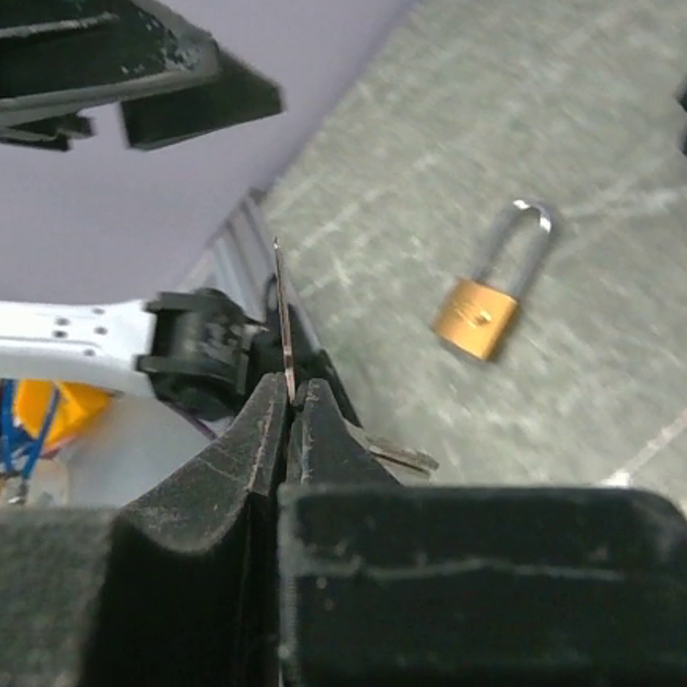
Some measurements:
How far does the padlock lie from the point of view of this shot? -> About 472 mm
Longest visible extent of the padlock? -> About 119 mm
